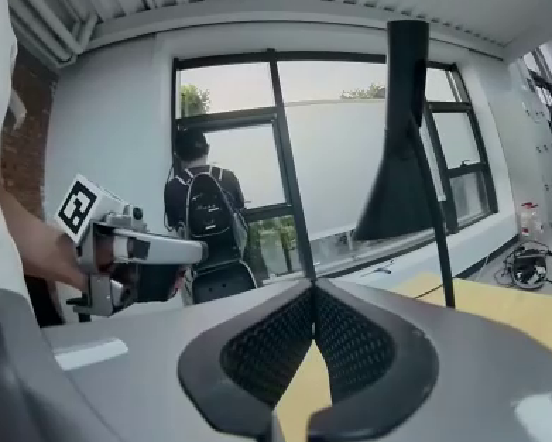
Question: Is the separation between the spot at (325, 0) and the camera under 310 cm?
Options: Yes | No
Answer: Yes

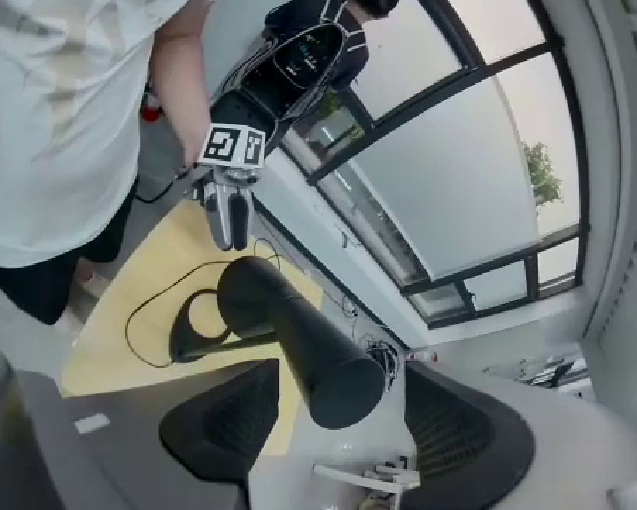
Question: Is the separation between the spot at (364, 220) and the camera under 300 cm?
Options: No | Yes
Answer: Yes

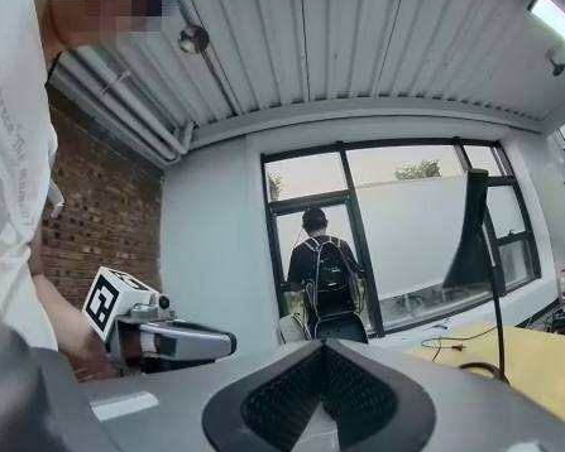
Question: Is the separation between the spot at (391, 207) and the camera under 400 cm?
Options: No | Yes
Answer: Yes

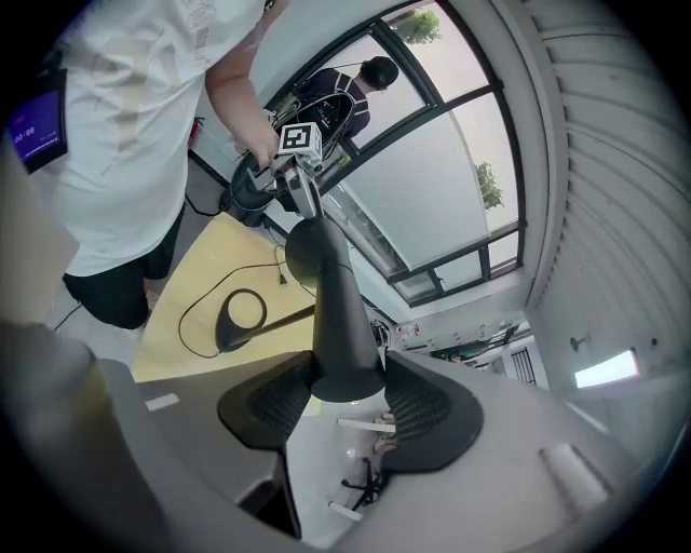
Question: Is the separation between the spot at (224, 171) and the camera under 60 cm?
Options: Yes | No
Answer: No

